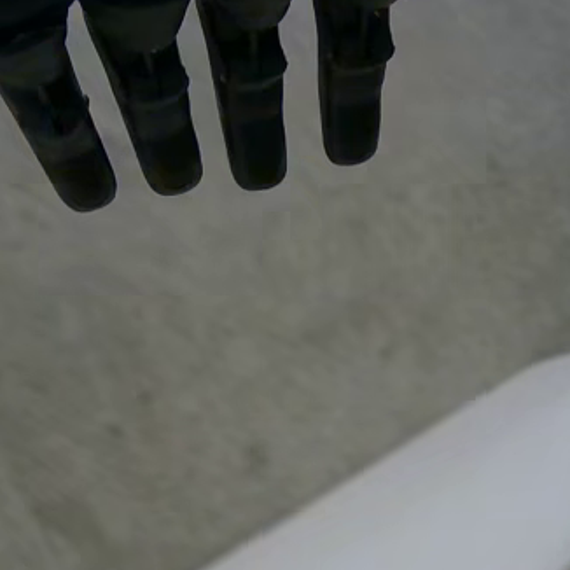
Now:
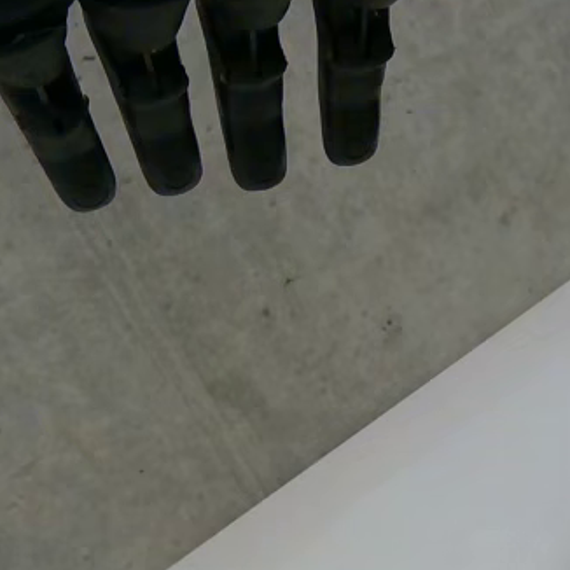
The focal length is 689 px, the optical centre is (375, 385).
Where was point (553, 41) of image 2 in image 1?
[445, 188]
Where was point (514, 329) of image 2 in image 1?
[385, 466]
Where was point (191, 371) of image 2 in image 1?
[17, 490]
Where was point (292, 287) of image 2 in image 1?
[149, 405]
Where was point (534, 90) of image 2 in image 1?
[423, 231]
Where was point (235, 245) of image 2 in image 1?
[89, 355]
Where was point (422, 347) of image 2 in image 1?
[287, 478]
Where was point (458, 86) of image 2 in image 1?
[349, 219]
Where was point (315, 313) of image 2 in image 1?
[172, 435]
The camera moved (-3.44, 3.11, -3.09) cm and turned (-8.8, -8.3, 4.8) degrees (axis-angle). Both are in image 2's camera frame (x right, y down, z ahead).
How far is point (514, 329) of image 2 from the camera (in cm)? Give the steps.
Match in image 1: (385, 466)
Lens distortion: small
With the camera's turn undone = (385, 466) rotated by (8.8, 8.3, -4.8) degrees = (488, 355)
Shift in x = 488 - 514 = -26 px
Pixels from centre = 488 - 375 = 113 px
Depth = (focal length * move right - pixels from centre * move ahead) / shift = (689 * (-3.44) - 113 * (-3.09)) / (-26) = (-2370.16 - (-349.17)) / (-26) = -2020.99 / (-26) = 77.7 cm
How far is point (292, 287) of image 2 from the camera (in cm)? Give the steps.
Match in image 1: (149, 405)
Lens distortion: small
With the camera's turn undone = (149, 405) rotated by (8.8, 8.3, -4.8) degrees = (252, 314)
Shift in x = 252 - 292 = -40 px
Pixels from centre = 252 - 375 = -123 px
Depth = (focal length * move right - pixels from centre * move ahead) / shift = (689 * (-3.44) - (-123) * (-3.09)) / (-40) = (-2370.16 - 380.07) / (-40) = -2750.23 / (-40) = 68.8 cm
